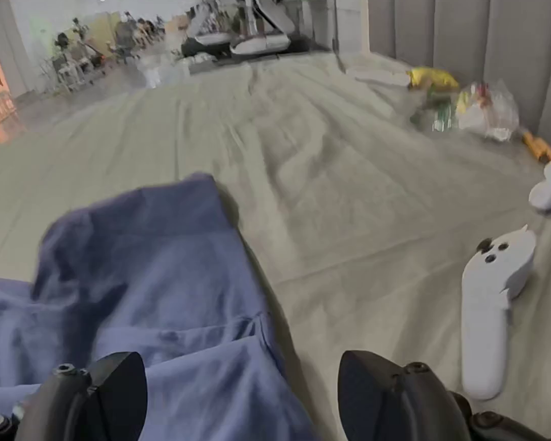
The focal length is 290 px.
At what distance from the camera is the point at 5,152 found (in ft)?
1.82

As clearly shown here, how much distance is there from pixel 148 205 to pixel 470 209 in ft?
1.07

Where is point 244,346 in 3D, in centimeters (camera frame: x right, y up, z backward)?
(-1.8, -7.6, -16.3)

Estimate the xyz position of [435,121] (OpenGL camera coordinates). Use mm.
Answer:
(257, 156, -400)

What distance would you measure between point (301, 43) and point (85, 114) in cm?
228.2

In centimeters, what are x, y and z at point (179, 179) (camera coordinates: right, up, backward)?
(-11.4, 5.0, -33.0)

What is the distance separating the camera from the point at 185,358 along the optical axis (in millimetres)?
158

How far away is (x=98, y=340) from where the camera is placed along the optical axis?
17.4 centimetres

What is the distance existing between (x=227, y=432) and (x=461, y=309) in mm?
180

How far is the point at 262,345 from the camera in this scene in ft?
0.53

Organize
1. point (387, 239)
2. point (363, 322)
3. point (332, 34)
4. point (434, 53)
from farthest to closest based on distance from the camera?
point (332, 34) > point (434, 53) > point (387, 239) > point (363, 322)

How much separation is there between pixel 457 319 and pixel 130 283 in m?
0.26

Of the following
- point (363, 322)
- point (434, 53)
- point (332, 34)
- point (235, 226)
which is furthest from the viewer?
point (332, 34)

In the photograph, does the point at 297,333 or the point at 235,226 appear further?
the point at 235,226

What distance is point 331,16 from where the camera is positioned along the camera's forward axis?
2802 mm

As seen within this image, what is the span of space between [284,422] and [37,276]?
0.722 feet

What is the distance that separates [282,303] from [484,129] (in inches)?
15.82

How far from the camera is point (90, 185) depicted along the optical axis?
0.34 metres

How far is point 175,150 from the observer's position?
38.8cm

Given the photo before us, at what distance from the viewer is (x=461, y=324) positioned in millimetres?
167

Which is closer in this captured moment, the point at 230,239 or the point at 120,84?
the point at 230,239

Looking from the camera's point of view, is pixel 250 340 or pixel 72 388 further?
pixel 250 340

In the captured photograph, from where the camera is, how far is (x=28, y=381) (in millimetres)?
130
